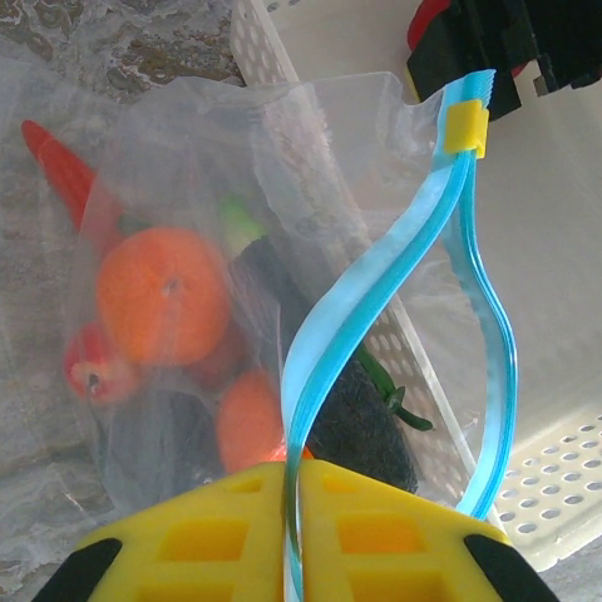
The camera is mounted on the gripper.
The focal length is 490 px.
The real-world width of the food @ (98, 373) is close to 0.04 m.
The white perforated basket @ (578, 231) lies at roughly 0.34 m from the camera.
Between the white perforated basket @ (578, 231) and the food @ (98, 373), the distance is 0.33 m.
